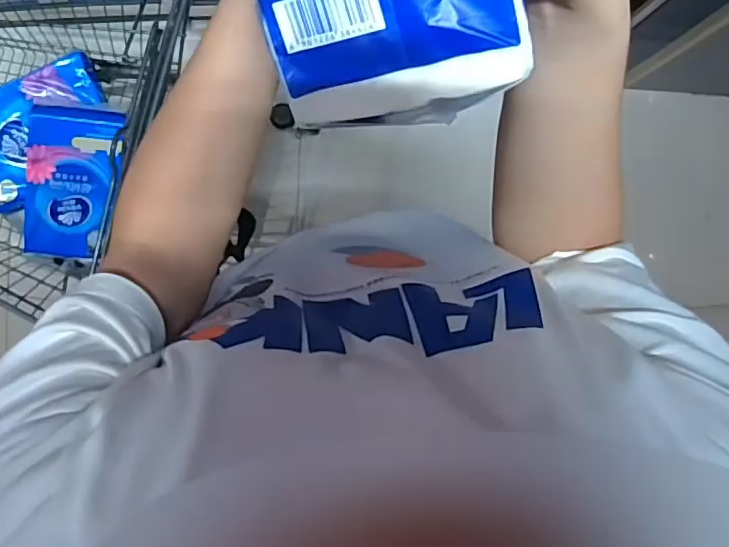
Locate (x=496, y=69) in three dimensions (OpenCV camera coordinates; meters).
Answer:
(0.053, -0.076, 0.225)

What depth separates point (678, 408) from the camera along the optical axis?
0.248 meters

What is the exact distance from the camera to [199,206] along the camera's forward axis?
39.8 centimetres

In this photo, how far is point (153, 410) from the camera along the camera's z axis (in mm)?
241

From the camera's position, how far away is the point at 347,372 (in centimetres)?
27.2

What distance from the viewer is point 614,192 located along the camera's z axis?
36.8 cm

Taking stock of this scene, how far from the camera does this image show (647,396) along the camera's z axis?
10.03 inches

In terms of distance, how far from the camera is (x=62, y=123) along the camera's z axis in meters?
0.840

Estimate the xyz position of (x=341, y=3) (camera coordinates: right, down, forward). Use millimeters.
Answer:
(-7, -99, 213)

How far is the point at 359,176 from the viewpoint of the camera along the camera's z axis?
148.3 cm

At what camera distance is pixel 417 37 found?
220mm

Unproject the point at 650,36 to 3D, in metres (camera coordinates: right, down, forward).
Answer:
(0.799, -0.587, 1.456)
